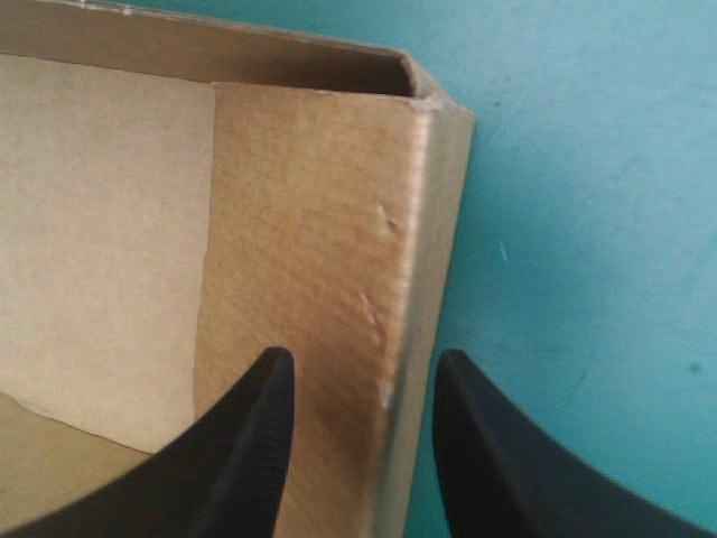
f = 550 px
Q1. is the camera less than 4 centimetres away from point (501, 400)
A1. no

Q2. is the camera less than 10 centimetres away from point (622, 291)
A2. no

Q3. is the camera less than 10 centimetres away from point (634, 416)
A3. no

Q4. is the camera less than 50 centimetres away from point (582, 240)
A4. yes

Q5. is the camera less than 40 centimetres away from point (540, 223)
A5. yes

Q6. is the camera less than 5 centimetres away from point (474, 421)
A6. no

